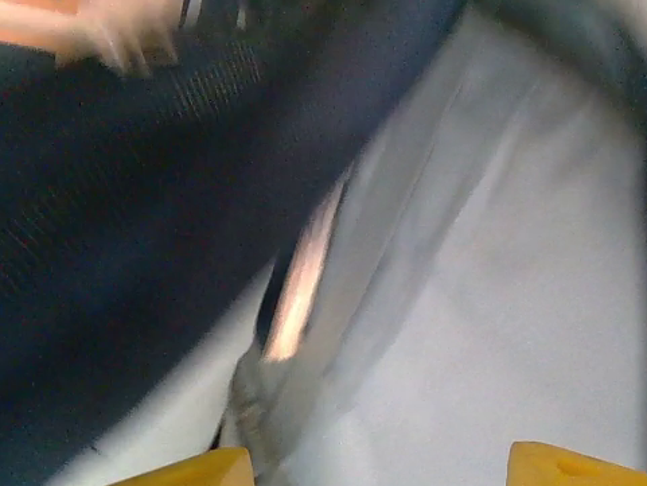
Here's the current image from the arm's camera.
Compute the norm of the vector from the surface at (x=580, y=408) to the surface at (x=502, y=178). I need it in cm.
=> 10.1 cm.
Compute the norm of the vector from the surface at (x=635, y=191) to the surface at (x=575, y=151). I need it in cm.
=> 2.9 cm.
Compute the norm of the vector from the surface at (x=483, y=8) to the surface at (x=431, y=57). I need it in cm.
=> 3.0 cm.
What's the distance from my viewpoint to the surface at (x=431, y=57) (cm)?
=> 24.1 cm.
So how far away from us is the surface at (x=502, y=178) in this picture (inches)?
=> 9.0 in.
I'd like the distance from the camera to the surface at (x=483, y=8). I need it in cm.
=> 23.5 cm.
